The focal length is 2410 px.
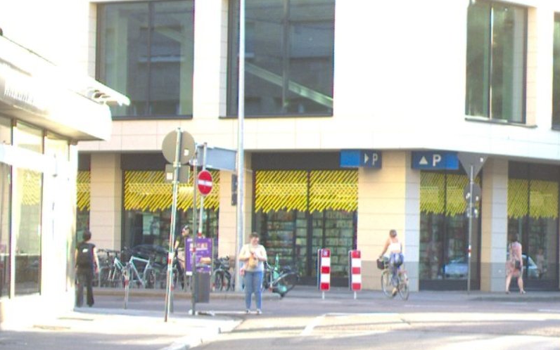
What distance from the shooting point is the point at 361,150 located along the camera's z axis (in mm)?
64766

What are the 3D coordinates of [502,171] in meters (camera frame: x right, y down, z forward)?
(6.39, -0.09, 69.11)

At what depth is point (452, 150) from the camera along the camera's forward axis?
65.0 metres

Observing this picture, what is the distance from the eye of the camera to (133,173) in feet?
233

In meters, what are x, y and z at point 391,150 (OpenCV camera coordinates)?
(3.01, -0.67, 65.01)

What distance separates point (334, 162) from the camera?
67.3 meters

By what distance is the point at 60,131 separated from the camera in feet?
126

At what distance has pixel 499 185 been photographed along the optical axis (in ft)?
213

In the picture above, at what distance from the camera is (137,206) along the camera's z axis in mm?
70856

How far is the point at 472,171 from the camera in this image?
2666 inches

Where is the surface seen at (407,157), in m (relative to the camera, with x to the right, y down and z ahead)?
(3.46, -0.48, 65.43)

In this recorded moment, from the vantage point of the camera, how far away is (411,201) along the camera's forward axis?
215 ft
